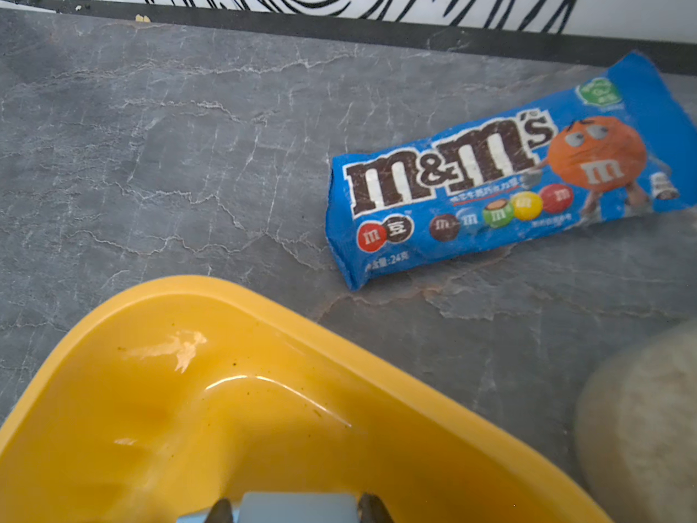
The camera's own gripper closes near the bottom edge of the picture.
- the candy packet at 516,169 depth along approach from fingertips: 3.5 in
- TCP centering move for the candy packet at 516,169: Right by 3.4 in, up by 2.6 in
